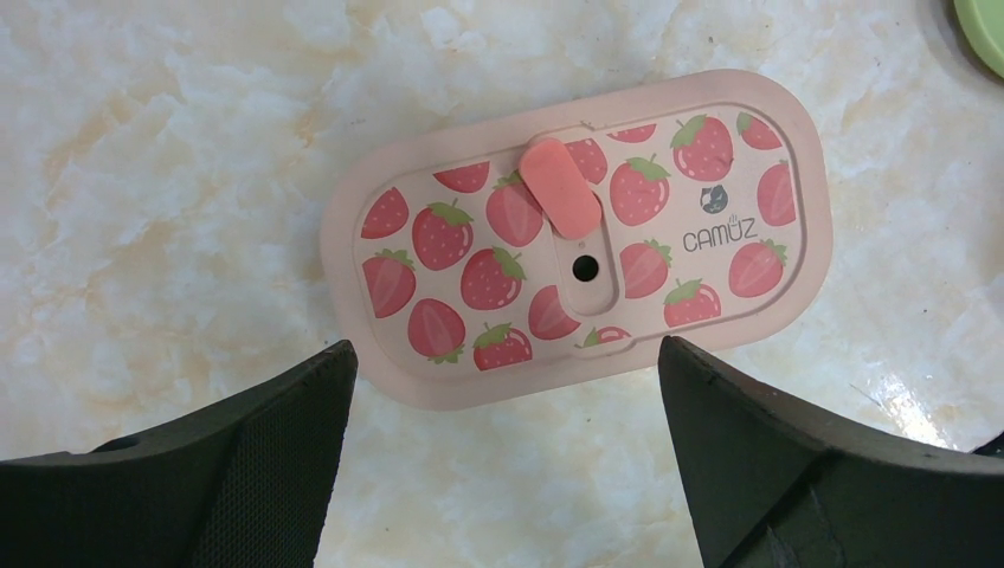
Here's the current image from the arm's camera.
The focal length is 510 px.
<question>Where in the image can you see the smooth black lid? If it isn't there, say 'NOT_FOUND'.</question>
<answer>NOT_FOUND</answer>
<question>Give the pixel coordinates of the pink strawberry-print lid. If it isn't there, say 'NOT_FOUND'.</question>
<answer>(568,237)</answer>
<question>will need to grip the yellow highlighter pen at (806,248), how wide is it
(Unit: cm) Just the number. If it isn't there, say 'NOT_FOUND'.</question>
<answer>NOT_FOUND</answer>
